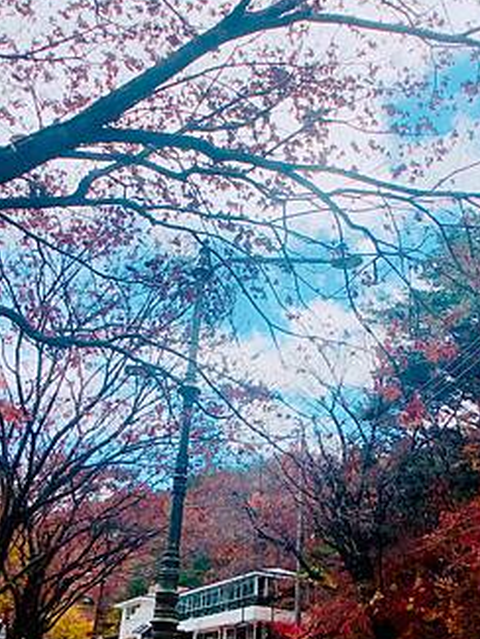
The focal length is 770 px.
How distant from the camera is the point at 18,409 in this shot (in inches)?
552

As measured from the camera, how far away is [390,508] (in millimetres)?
28030

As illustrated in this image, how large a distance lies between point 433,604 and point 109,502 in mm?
10599

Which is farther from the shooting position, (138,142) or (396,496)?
(396,496)

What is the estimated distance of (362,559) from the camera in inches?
1105

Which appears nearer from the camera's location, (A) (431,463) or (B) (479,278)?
(B) (479,278)

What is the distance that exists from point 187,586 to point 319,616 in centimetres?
4467

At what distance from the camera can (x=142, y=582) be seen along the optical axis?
77.0 m

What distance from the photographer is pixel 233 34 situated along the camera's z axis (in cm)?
483

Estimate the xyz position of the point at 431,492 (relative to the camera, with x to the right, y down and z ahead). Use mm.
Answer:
(6959, 6294, 27239)

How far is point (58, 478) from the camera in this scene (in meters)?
15.8

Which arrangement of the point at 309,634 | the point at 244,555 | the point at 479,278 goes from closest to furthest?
the point at 479,278, the point at 309,634, the point at 244,555

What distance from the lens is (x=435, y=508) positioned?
26385mm

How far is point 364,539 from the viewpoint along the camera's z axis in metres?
28.0

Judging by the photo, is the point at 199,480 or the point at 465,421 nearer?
the point at 199,480

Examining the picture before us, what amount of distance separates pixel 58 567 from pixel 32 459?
1507 cm

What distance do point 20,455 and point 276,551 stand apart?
120 ft

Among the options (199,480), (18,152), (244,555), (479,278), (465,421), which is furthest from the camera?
(244,555)

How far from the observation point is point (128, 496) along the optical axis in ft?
68.7

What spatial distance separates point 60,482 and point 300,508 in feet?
53.4

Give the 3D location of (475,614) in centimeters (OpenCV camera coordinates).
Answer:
(655, 824, 2064)

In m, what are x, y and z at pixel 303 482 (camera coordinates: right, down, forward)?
(2.42, 6.18, 28.60)

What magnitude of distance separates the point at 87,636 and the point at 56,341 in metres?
80.0
